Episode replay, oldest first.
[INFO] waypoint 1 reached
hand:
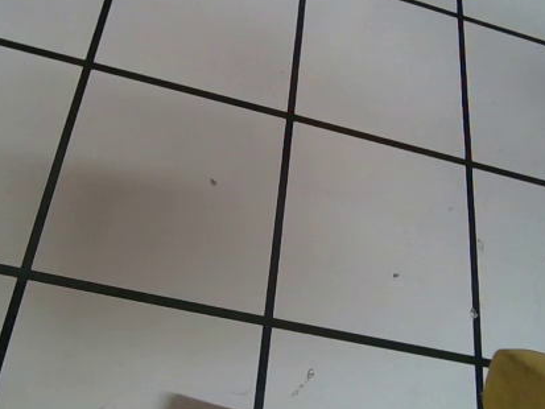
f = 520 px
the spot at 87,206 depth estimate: 0.211 metres
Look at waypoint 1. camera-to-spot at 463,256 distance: 0.262 metres
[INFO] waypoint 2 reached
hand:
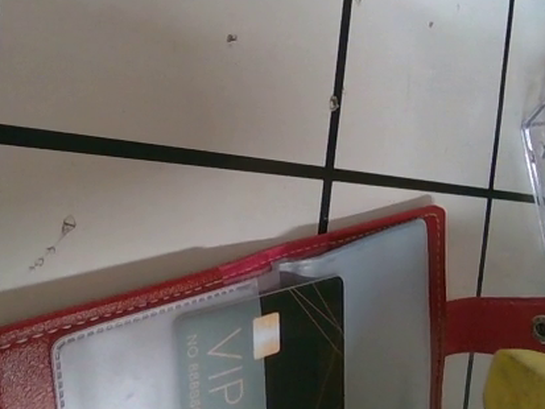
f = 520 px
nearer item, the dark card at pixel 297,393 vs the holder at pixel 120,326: the holder
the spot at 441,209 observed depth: 0.200 metres
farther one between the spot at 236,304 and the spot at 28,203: the spot at 236,304
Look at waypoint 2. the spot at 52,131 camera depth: 0.104 metres
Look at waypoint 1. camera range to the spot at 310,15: 0.286 metres
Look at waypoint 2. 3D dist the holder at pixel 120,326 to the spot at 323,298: 0.060 metres
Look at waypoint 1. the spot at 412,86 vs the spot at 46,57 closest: the spot at 46,57
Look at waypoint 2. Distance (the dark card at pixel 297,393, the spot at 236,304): 0.035 metres
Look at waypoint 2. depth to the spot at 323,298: 0.150 metres
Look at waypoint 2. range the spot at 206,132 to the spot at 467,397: 0.174 metres
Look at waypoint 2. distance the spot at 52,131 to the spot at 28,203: 0.016 metres
